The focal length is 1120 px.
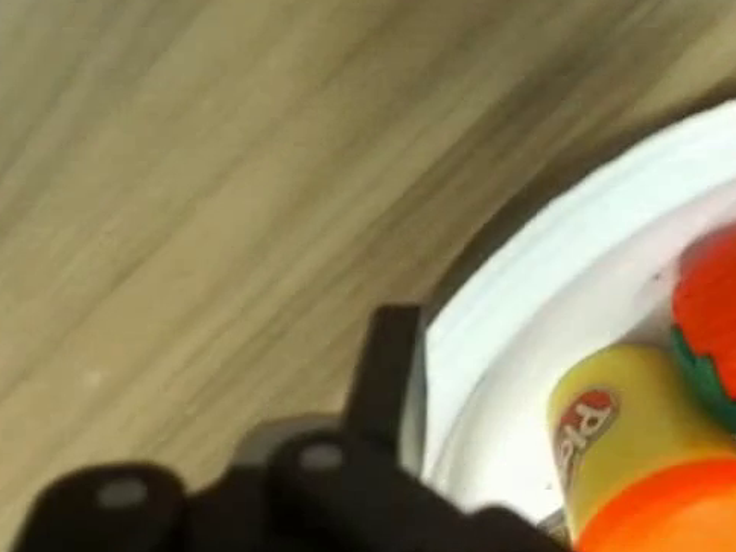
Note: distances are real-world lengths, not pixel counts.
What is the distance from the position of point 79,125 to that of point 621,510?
122 mm

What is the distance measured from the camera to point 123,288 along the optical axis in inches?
8.99

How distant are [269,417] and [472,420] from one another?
4.4 cm

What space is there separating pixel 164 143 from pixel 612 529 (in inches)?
4.35

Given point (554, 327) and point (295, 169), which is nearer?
point (295, 169)

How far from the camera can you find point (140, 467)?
0.381ft

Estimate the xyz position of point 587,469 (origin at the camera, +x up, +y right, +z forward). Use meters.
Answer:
(-0.039, 0.045, 0.224)

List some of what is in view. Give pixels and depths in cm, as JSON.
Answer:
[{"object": "orange lid", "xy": [710, 534], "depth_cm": 21.1}, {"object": "yellow tub", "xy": [627, 431], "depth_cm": 22.4}, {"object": "worktop", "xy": [117, 140], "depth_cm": 20.9}]

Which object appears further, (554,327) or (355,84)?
(554,327)

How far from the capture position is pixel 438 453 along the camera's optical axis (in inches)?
9.83

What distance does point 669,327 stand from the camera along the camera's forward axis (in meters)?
0.248

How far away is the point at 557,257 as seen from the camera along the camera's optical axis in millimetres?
212

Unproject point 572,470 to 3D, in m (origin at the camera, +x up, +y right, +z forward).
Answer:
(-0.040, 0.043, 0.232)

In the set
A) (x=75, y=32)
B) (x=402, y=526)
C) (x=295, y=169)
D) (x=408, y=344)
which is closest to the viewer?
(x=402, y=526)

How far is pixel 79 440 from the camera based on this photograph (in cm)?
25.0

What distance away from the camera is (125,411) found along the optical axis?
0.246 m

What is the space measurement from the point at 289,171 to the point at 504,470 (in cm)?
9.7

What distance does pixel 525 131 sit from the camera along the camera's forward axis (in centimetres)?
21.7
